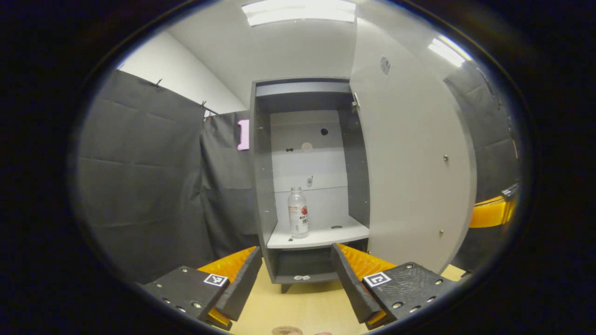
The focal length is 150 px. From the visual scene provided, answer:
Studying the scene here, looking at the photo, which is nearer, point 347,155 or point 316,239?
point 316,239

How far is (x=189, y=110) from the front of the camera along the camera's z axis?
0.993m

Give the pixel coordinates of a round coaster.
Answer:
(287,330)

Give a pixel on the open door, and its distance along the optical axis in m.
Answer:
(409,163), 0.252 m

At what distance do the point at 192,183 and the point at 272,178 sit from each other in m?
0.753

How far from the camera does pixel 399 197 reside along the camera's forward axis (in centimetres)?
29.3

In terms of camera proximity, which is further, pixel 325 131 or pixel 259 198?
pixel 325 131

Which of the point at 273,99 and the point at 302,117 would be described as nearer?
the point at 273,99

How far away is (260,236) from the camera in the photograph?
436mm

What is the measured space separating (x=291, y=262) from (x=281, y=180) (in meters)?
0.479

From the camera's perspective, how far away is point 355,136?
0.556 m

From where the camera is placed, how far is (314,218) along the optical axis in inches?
29.11

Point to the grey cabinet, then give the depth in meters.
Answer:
(263, 177), 0.541 meters

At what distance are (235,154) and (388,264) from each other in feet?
4.246

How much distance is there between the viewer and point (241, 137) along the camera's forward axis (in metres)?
1.254

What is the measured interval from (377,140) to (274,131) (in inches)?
21.14

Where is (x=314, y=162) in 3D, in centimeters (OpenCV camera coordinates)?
(9.2, -4.3, 75.5)

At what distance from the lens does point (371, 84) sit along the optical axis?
1.083 ft

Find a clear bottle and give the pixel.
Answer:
[298, 211]

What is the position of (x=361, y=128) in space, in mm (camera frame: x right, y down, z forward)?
(236, -173, 493)

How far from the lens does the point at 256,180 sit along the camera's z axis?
1.482ft
